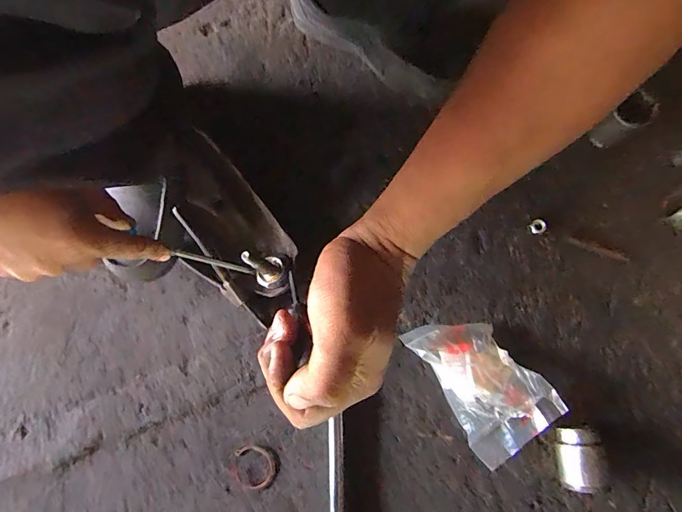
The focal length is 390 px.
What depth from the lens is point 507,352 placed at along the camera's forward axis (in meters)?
0.45

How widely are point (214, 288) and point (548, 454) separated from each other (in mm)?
436

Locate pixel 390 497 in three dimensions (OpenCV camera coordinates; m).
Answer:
(0.055, 0.265, 0.433)

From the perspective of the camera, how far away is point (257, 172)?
0.56 m

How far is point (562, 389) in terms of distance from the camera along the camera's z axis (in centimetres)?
44.3

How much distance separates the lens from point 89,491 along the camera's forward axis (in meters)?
0.45

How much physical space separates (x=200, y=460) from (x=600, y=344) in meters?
0.49

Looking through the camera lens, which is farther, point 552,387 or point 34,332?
point 34,332

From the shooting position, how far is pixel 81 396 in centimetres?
47.3

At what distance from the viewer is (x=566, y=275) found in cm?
49.1

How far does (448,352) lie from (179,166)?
1.318 ft

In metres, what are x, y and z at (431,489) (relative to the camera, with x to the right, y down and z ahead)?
(0.100, 0.258, 0.436)

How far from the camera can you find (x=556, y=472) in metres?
0.43

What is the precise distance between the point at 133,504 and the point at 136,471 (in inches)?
1.33

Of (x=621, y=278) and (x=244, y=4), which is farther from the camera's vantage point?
(x=244, y=4)

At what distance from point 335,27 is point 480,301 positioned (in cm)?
40.6

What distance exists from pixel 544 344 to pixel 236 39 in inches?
23.68

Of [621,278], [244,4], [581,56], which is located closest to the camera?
[581,56]

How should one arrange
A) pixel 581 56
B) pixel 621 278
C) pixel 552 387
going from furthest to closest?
pixel 621 278 → pixel 552 387 → pixel 581 56

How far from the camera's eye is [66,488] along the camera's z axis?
45.0 centimetres

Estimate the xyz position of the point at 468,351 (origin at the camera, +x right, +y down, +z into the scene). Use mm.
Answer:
(148, 110, 456)

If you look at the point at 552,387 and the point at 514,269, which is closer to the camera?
the point at 552,387

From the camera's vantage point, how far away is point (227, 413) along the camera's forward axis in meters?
0.46
